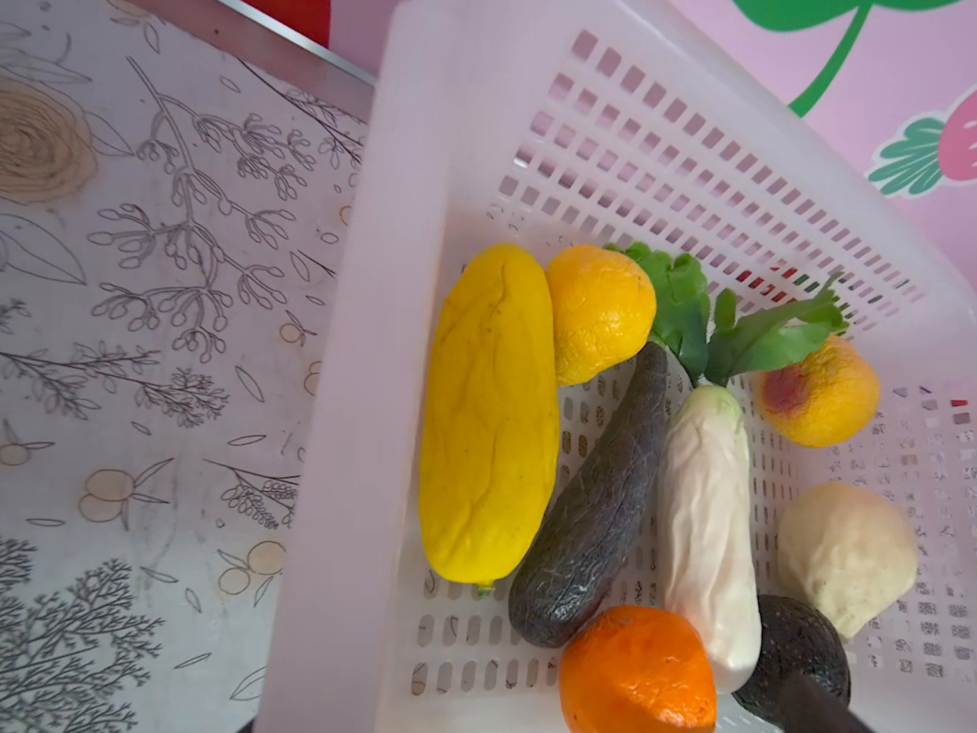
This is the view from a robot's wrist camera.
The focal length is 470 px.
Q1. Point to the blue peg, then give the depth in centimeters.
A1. blue peg not found

Q2. Determine whether the gripper is lined up with the white radish located at (706, 531) to a tolerance of 4.1 centimeters.
A2. no

